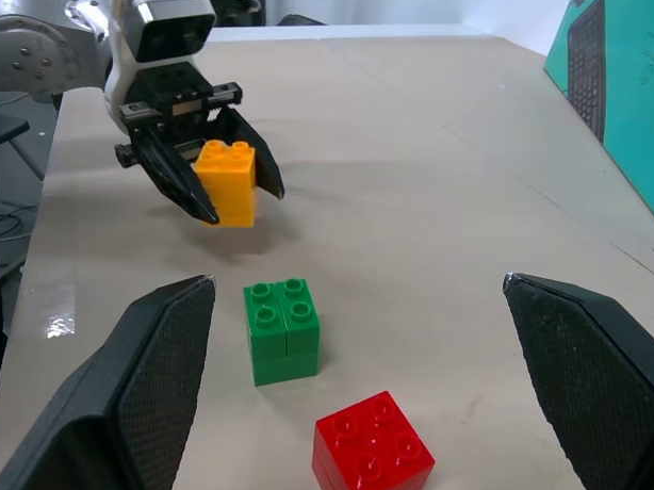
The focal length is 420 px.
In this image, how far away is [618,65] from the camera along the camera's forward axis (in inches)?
16.32

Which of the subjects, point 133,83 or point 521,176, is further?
point 521,176

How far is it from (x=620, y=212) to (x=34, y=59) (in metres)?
0.433

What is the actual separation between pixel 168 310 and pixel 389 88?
1.681 feet

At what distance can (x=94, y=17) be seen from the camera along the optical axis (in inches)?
10.29

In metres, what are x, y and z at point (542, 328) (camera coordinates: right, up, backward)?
(0.044, -0.017, -0.086)

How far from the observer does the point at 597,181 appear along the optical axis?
1.228 ft

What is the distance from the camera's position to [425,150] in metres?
0.401

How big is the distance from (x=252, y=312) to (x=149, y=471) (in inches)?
4.77

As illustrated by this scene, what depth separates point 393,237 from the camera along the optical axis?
289mm

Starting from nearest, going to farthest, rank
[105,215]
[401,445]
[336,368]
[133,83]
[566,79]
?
[401,445] → [336,368] → [133,83] → [105,215] → [566,79]

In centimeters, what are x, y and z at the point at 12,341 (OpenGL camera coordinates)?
(-15.8, -4.9, -20.8)

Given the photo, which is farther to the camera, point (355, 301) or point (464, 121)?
point (464, 121)

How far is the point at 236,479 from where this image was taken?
16.0 centimetres

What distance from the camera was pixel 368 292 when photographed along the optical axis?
24.5 cm

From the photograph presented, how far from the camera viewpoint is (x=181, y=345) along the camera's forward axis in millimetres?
77

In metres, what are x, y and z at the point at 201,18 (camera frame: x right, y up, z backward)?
(-0.065, 0.118, -0.217)

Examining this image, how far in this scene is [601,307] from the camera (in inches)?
2.95

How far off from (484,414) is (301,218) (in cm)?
17.1

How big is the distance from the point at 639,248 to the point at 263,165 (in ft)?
0.873

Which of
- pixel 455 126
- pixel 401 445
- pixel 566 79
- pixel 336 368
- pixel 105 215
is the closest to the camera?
pixel 401 445

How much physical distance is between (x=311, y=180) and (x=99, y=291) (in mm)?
176

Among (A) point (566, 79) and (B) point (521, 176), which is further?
(A) point (566, 79)
